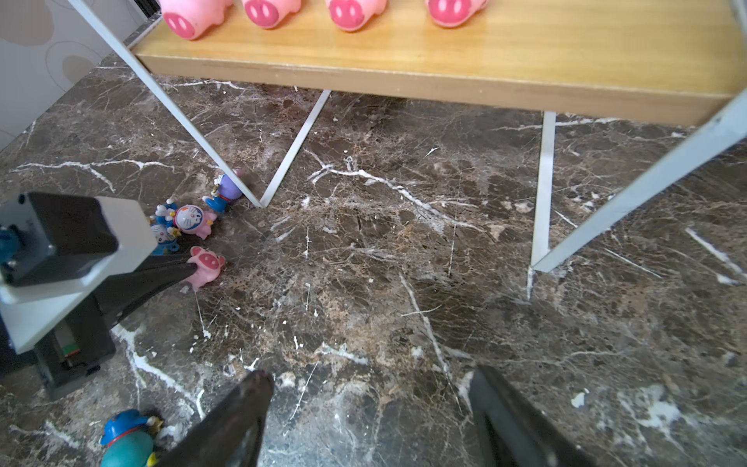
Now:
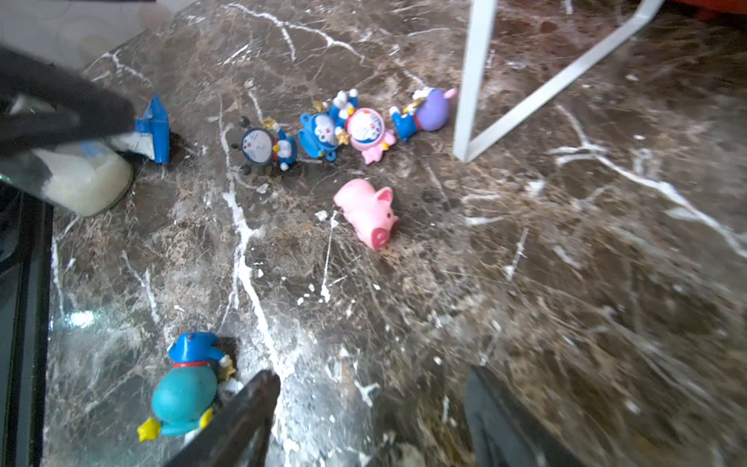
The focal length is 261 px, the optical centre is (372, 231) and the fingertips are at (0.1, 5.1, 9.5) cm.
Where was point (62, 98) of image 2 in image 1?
out of view
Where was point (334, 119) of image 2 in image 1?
[163, 224]
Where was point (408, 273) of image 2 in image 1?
[253, 288]
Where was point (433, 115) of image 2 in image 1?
[231, 190]
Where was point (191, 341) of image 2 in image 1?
[116, 420]
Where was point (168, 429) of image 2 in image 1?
out of view
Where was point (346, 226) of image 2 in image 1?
[205, 286]
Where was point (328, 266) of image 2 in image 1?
[202, 317]
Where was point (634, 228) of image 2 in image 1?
[353, 199]
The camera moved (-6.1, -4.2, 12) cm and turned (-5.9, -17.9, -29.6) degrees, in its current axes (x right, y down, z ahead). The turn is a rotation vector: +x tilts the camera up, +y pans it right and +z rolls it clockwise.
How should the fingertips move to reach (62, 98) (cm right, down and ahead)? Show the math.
Same point in image 1: out of view, so can't triangulate
Estimated depth ≈ 9.1 cm
Right of the camera ≈ -10.9 cm
Down from the camera ≈ -4.3 cm
Offset = (right, down, depth) - fingertips = (-10.9, -4.3, 9.1) - (0.1, 5.1, 9.5) = (-11.0, -9.4, -0.4) cm
Between the fingers? no
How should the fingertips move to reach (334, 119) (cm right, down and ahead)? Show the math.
Same point in image 1: (163, 224)
Lens distortion: small
Corrected for the turn = (163, 224) rotated by (5.9, 17.9, 29.6) degrees = (298, 131)
Parallax in x = 298 - 334 = -36 px
Pixels from centre = 298 - 372 = -74 px
Depth = (focal length * move right - pixels from centre * move ahead) / parallax = (261 * (-6.1) - (-74) * 12) / (-36) = (-1592.1 - (-888)) / (-36) = -704.1 / (-36) = 19.6 cm
Right of the camera ≈ -2.9 cm
Down from the camera ≈ -7.8 cm
Offset = (right, down, depth) - fingertips = (-2.9, -7.8, 19.6) - (0.1, 5.1, 9.5) = (-3.0, -12.9, 10.1) cm
Between the fingers? no
